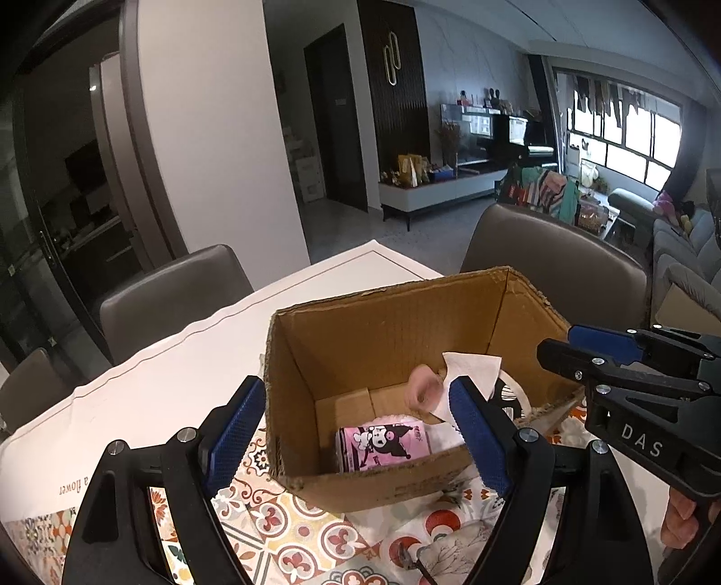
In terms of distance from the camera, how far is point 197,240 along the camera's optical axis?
1.119 metres

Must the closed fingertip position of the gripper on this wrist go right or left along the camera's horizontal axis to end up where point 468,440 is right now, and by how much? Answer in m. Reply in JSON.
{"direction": "right", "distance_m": 0.042}

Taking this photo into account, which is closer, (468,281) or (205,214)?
(468,281)

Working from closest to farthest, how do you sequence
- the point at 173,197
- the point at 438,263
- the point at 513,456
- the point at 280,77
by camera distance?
the point at 513,456, the point at 173,197, the point at 438,263, the point at 280,77

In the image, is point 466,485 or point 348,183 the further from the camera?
point 348,183

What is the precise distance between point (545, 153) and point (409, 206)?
2.620 meters

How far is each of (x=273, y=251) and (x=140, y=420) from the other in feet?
3.849

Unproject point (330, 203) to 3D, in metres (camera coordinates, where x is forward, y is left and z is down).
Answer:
(3.319, 0.334, -1.302)

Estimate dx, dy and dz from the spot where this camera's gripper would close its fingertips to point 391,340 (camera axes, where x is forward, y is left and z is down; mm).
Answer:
(144, -34, -1)

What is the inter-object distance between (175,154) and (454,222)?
234.3 centimetres

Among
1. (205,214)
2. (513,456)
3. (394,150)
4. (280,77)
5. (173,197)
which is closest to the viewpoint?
(513,456)

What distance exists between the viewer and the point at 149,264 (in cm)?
121.3

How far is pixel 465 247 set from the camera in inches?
81.40

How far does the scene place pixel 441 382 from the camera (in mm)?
302

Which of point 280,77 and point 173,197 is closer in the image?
point 173,197

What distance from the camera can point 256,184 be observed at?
3.786 ft

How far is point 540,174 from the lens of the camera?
0.947 metres

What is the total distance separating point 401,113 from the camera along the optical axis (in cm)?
209.9

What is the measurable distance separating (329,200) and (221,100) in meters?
2.600

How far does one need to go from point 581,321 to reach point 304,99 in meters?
3.642

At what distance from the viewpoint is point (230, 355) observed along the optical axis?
0.411 m

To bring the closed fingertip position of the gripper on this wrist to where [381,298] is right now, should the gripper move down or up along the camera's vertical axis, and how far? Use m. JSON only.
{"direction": "up", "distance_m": 0.042}

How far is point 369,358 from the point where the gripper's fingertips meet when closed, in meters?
0.156

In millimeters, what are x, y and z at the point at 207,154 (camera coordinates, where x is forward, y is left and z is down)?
(948, 652, -663)

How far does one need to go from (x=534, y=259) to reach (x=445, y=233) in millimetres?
2007

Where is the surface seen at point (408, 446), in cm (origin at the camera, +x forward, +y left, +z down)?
(19.8, -4.0, 11.1)

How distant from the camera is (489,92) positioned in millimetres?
2433
